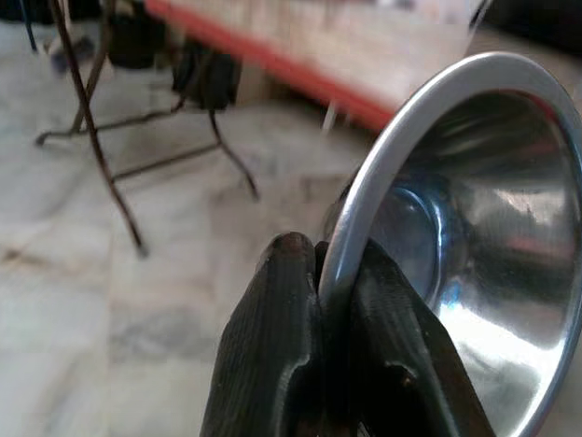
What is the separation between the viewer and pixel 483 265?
0.468 ft

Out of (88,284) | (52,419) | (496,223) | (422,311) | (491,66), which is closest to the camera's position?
(422,311)

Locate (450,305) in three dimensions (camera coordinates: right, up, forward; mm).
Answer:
(62, -34, 146)

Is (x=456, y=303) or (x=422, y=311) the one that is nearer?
(x=422, y=311)

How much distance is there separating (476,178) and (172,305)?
92.3 centimetres

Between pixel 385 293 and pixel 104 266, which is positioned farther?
pixel 104 266

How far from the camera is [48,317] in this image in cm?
85.1

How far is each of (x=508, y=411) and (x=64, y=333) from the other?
0.927 metres

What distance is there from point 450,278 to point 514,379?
4.1cm

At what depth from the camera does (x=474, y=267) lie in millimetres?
144

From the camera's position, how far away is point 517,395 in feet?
0.436

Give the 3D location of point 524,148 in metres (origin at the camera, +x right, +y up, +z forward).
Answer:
(0.073, 0.022, 0.118)

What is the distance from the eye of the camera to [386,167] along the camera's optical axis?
7.1 cm

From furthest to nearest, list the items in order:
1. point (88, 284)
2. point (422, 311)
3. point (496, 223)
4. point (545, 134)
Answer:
1. point (88, 284)
2. point (496, 223)
3. point (545, 134)
4. point (422, 311)

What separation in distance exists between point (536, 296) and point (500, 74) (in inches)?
3.57

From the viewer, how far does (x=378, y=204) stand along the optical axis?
0.071 metres

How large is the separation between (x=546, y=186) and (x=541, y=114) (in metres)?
0.032

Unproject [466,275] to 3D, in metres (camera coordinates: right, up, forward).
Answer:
(0.067, -0.022, 0.145)

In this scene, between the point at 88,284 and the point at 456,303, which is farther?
the point at 88,284

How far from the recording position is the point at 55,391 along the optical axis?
765mm

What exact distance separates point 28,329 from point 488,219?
3.176 feet

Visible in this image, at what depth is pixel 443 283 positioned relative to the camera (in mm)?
147

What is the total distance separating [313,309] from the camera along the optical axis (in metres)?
0.061
